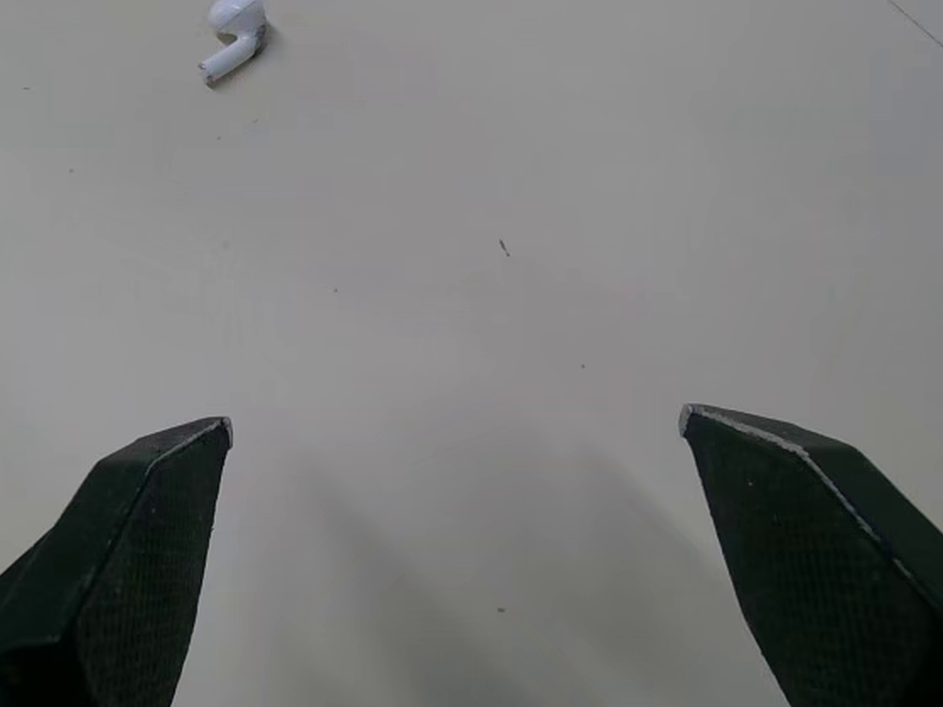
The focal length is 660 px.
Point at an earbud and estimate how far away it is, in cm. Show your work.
Position in the image: (231, 29)
Edge pixels: (216, 36), (264, 44)
Size in pixels = sqrt((264 - 216)^2 + (44 - 36)^2) = 49 px
True size ≈ 1.5 cm
Distance = focal length * true size / size in pixels = 660 * 1.5 / 49 = 20.2 cm
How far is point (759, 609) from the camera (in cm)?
8.2
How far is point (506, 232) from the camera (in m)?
0.182
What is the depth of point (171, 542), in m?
0.077
